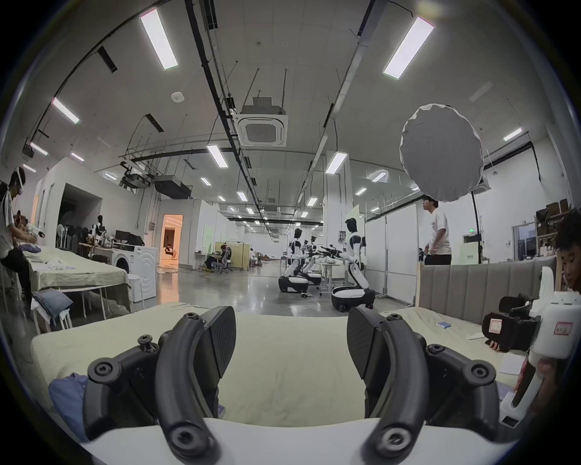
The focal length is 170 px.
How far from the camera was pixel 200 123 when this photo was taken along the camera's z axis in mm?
4697

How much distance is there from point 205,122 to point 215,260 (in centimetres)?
535.7

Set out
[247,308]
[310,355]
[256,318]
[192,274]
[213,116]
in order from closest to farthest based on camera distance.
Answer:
[310,355] < [256,318] < [247,308] < [213,116] < [192,274]

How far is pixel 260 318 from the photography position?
100.6 centimetres

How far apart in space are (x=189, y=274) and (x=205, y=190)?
200.75 inches

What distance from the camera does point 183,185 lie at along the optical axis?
6.158 meters

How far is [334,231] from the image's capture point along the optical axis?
6.408 metres

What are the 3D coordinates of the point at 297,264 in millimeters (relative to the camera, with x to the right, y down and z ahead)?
(166, 752, 4134)

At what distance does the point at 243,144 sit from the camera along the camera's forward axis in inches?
135.92

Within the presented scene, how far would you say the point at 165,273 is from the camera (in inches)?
183.23

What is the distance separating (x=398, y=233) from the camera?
9.722ft

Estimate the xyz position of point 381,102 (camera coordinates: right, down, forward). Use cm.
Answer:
(269.6, -389.7, 364.7)

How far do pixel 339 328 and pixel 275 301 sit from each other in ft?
8.044

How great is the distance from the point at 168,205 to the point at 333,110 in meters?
7.671

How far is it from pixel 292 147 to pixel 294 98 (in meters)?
2.560

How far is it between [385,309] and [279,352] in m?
2.552

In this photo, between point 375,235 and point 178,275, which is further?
point 178,275

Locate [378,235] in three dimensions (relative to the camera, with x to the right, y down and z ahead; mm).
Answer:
(2068, 51, 3731)

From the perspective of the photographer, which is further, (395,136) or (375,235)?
(395,136)

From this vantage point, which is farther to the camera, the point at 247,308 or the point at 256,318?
the point at 247,308

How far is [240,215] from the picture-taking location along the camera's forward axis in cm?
872.1

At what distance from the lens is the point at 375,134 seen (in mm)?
5181

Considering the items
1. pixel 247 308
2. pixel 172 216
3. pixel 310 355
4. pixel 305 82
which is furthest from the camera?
pixel 172 216
